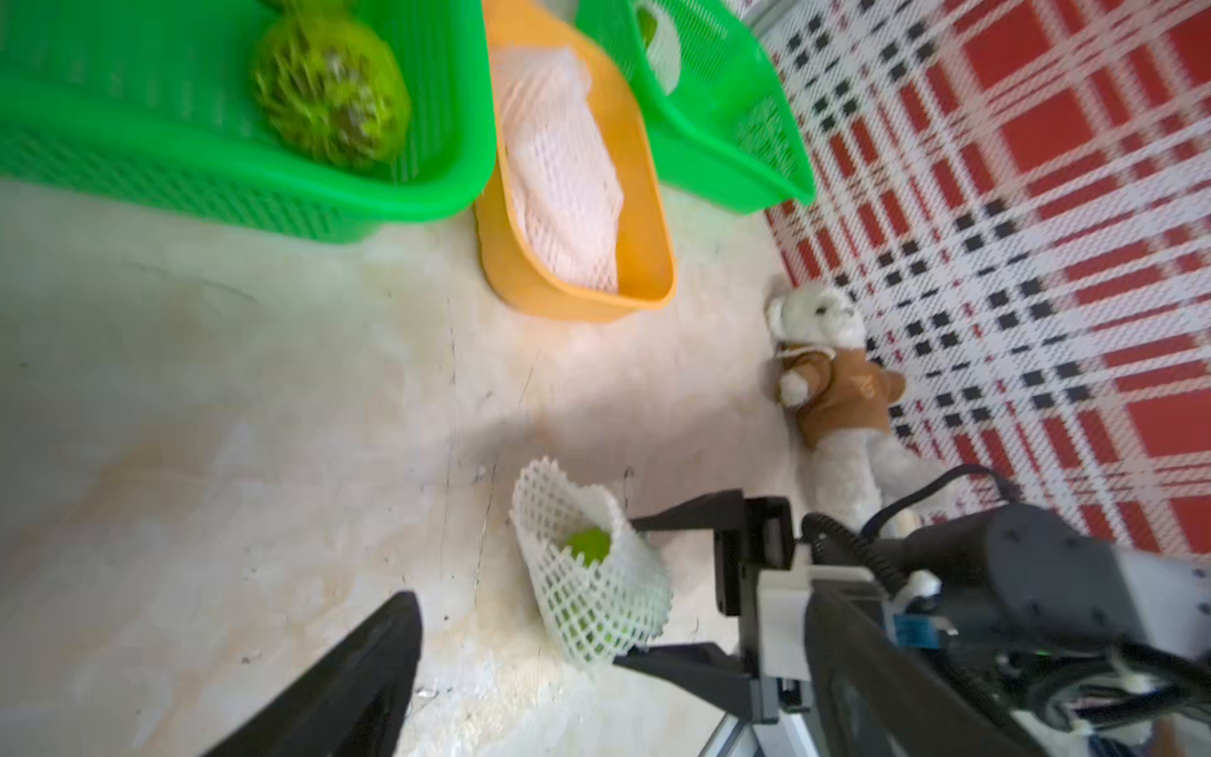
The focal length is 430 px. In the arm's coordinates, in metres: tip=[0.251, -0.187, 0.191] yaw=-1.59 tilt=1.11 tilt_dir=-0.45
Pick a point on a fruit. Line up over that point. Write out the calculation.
Fruit: at (334, 101)
Where the gripper would land: (384, 613)
Offset right in the image ~ -0.093 m
Offset up in the image ~ 0.215 m
Image right, in the arm's axes = (cos(yaw), sin(yaw)) = (cos(-1.59), sin(-1.59)) = (-0.019, -1.000)
Image up, in the arm's axes = (-sin(yaw), cos(yaw)) = (1.000, -0.019)
Move = offset right * image right + offset up * image up = -0.093 * (-0.019, -1.000) + 0.215 * (1.000, -0.019) = (0.217, 0.089) m
Goal = tip + move = (0.251, -0.187) + (0.217, 0.089) = (0.468, -0.098) m
Length of the move = sqrt(0.217**2 + 0.089**2) = 0.235 m
Lined up already (within 0.02 m)? 0.235 >= 0.02, so no
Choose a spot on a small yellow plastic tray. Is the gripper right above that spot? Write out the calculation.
Small yellow plastic tray: at (645, 238)
Where the gripper would land: (384, 613)
Offset right in the image ~ 0.141 m
Offset up in the image ~ 0.283 m
Image right, in the arm's axes = (cos(yaw), sin(yaw)) = (cos(-1.59), sin(-1.59)) = (-0.019, -1.000)
Image up, in the arm's axes = (-sin(yaw), cos(yaw)) = (1.000, -0.019)
Move = offset right * image right + offset up * image up = 0.141 * (-0.019, -1.000) + 0.283 * (1.000, -0.019) = (0.280, -0.146) m
Goal = tip + move = (0.251, -0.187) + (0.280, -0.146) = (0.531, -0.333) m
Length of the move = sqrt(0.280**2 + (-0.146)**2) = 0.316 m
Lined up (within 0.02 m)? 0.316 >= 0.02, so no
